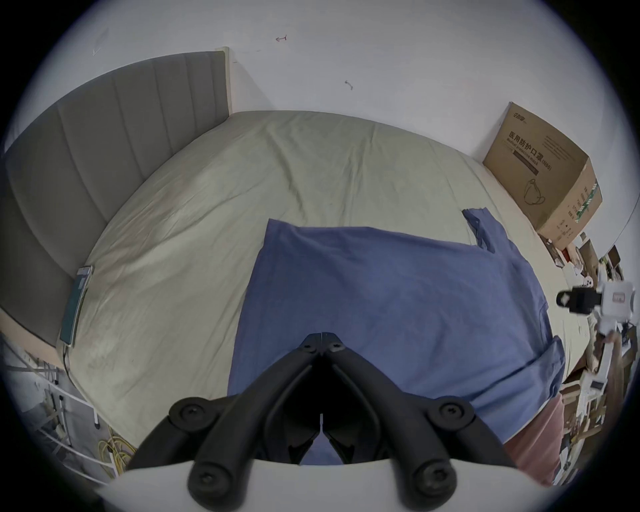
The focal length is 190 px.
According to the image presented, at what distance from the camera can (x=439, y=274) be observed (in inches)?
9.95

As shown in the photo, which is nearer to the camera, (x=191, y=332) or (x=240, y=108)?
(x=191, y=332)

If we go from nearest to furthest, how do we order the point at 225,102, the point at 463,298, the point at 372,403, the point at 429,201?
1. the point at 372,403
2. the point at 463,298
3. the point at 429,201
4. the point at 225,102

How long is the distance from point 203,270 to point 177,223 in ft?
0.399

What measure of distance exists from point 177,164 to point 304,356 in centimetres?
57.8

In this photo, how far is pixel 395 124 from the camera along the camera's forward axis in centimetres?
76.8

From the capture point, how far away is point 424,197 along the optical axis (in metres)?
0.380

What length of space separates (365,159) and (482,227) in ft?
1.120

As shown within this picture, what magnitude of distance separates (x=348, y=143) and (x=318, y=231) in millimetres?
393

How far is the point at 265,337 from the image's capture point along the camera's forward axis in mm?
186

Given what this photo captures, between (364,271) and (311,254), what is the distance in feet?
0.235

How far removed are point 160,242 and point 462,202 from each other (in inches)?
26.84

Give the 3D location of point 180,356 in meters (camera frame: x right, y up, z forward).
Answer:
(-0.157, -0.111, 0.156)

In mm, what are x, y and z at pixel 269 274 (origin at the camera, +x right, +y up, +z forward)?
(-63, -22, 229)

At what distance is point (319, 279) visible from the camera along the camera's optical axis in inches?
9.05

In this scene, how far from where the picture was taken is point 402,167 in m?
0.456

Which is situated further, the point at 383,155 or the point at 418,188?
the point at 383,155

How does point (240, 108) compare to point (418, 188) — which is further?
point (240, 108)

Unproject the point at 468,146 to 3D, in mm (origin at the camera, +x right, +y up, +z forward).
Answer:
(878, 655, 766)

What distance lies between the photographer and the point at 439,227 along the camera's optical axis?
326 mm

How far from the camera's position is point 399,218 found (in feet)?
1.062

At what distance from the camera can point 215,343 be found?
0.173 m

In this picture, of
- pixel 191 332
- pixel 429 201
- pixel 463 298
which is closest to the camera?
pixel 191 332
